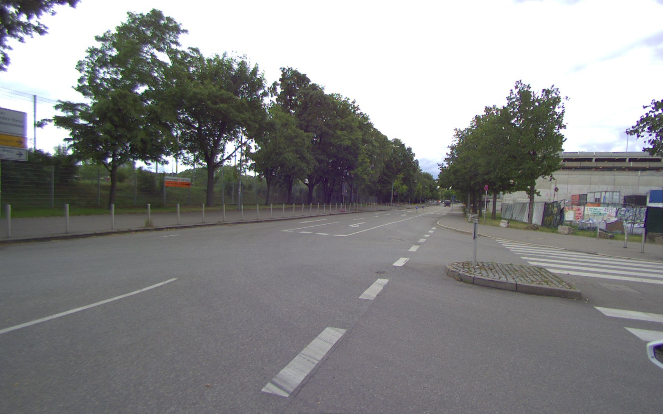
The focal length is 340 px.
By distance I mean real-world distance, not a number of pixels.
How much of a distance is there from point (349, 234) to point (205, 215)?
31.8 ft

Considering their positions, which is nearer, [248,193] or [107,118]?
[107,118]

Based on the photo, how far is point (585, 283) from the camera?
279 inches

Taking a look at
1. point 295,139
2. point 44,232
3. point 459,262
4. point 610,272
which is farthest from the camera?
point 295,139

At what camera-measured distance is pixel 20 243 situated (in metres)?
9.49

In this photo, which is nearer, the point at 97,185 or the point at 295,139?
the point at 97,185

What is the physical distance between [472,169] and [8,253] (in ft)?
109

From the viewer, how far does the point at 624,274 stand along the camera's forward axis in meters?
8.41

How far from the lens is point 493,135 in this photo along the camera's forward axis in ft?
86.0

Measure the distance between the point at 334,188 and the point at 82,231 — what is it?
57942 mm

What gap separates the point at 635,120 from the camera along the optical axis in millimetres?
17128

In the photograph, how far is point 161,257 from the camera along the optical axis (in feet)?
27.3

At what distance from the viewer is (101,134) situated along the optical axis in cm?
1755

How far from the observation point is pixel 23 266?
6848 millimetres

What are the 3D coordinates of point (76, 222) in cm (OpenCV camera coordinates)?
(-1024, 51, 1349)

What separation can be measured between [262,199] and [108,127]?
2127 centimetres

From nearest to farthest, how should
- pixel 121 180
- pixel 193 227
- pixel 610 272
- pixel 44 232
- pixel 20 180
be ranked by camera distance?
1. pixel 610 272
2. pixel 44 232
3. pixel 193 227
4. pixel 20 180
5. pixel 121 180

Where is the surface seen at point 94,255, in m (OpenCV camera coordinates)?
(-5.83, 1.07, 8.26)

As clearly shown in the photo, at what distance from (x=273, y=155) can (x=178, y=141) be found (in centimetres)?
902

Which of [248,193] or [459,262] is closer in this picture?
[459,262]

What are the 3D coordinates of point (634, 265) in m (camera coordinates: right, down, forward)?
(8.70, 1.55, 9.84)

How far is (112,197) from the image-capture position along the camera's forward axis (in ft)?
65.0

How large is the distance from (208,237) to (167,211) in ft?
35.1
